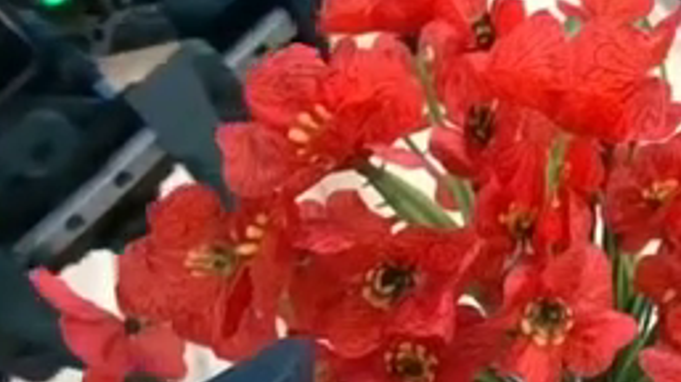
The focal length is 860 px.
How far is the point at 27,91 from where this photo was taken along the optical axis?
279 mm

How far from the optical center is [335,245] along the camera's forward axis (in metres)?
0.164

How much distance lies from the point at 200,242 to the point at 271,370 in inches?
3.07

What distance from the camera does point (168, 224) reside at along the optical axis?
17.0 centimetres

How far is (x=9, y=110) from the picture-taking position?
0.276 metres

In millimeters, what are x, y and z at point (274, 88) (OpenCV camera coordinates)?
(-12, -19, 170)

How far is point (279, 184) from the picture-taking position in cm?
16.8

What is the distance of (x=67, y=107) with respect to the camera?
28.0 cm

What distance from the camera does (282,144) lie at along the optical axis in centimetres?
16.8

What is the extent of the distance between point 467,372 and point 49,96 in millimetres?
170

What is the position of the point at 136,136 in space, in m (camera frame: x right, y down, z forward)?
(-0.062, -0.017, 0.289)

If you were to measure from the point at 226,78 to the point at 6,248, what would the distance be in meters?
0.083

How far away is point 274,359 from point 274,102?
3.12 inches

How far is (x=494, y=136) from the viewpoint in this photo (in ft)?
0.573

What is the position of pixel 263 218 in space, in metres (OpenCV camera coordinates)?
(-0.014, 0.005, 0.168)

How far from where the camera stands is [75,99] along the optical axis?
282mm
